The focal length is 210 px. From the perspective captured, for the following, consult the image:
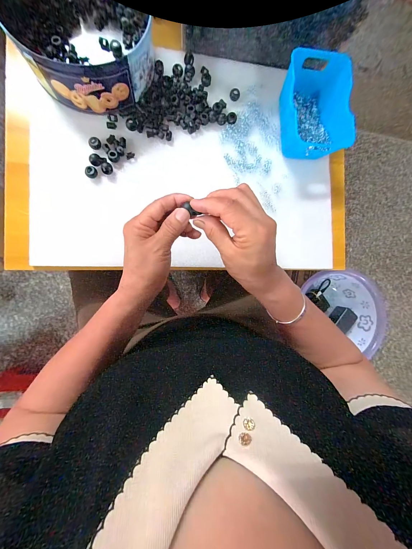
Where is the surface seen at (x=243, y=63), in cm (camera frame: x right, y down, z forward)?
(6.8, -38.4, 38.5)

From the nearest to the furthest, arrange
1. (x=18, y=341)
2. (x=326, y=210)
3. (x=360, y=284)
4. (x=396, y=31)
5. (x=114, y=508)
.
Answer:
1. (x=114, y=508)
2. (x=326, y=210)
3. (x=360, y=284)
4. (x=18, y=341)
5. (x=396, y=31)

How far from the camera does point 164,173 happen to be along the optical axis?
1.205ft

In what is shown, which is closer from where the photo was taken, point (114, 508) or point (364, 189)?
point (114, 508)

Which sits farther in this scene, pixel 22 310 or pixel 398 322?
pixel 398 322

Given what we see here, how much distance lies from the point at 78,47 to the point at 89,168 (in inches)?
7.86

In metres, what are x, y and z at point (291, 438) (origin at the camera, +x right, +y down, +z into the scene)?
(0.068, 0.131, 0.168)

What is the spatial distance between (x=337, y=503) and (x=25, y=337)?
1.01 meters

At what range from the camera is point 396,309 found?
1.01m

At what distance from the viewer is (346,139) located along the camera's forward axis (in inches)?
13.73

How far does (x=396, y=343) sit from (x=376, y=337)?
530 mm

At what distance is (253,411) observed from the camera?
0.606 feet

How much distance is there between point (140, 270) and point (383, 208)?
48.05 inches

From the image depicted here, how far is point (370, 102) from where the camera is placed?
3.361ft

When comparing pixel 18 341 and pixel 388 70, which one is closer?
pixel 18 341

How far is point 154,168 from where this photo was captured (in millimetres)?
363

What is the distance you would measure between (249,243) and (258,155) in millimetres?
256

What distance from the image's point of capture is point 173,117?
1.155 feet

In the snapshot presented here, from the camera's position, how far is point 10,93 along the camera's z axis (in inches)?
12.51

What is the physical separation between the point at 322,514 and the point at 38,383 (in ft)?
1.02

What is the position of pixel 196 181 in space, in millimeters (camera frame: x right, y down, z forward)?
(-16, -165, 376)

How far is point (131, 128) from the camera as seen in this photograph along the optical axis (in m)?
0.34

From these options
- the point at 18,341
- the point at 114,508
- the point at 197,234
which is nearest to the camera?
the point at 114,508
